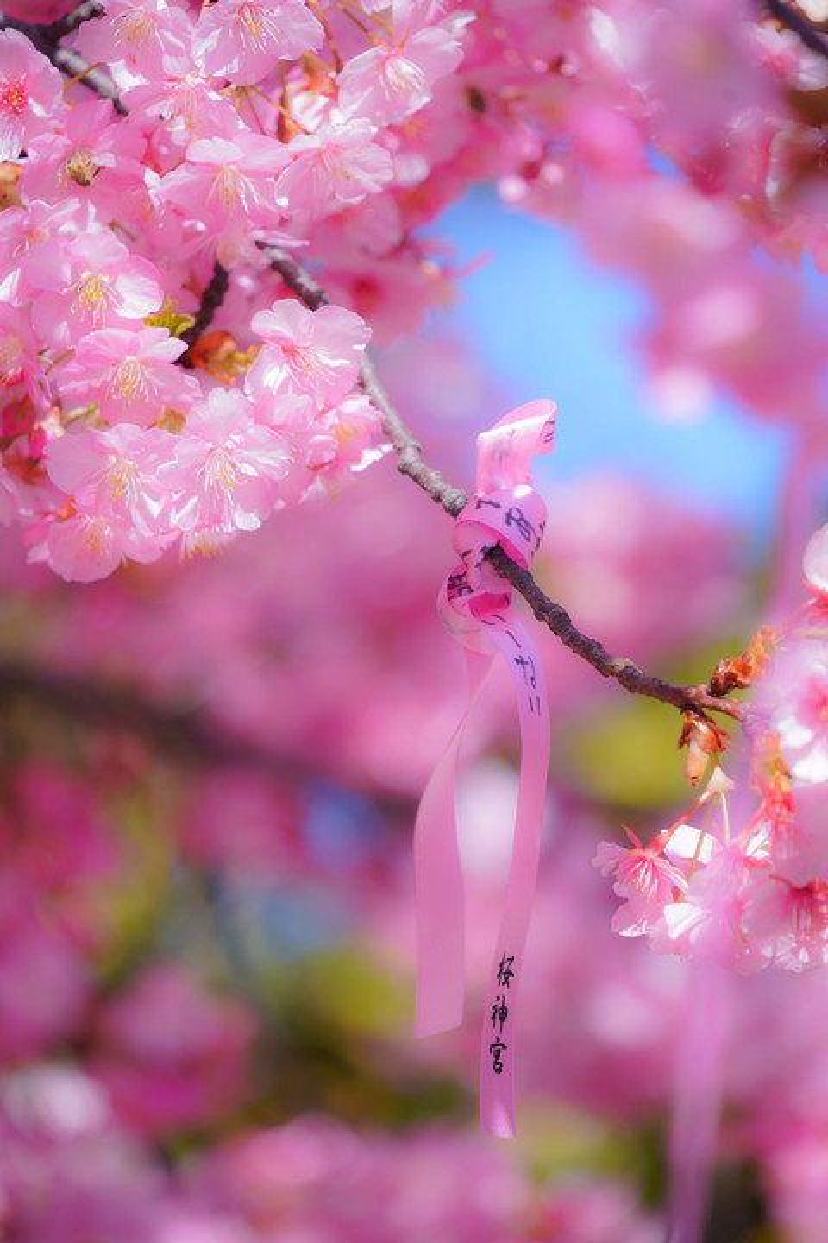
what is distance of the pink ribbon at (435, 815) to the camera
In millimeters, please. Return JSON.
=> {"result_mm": 425}
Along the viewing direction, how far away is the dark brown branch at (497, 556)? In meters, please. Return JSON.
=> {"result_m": 0.397}
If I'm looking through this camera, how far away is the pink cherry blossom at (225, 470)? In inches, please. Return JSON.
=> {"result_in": 15.7}
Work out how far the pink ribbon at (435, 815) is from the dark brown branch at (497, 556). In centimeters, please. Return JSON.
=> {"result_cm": 6.8}
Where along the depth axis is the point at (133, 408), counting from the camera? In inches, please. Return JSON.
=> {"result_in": 15.9}
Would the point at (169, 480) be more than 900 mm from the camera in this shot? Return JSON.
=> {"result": false}
